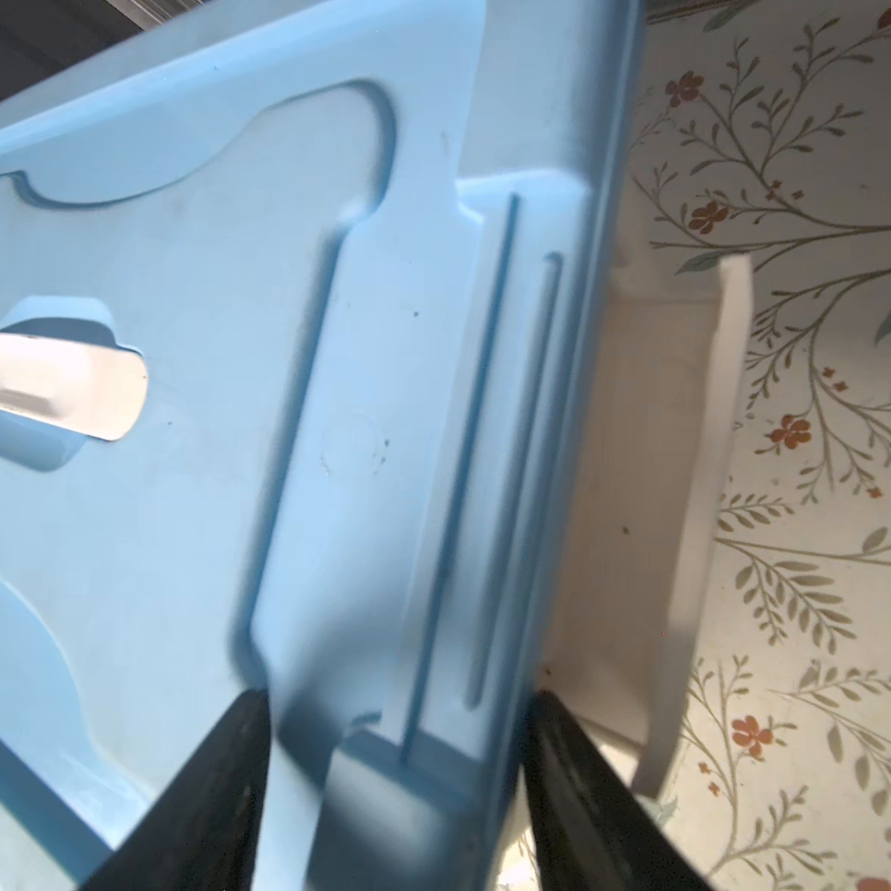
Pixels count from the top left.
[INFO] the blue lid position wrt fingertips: Left by 22 millimetres, up by 80 millimetres, forward by 71 millimetres.
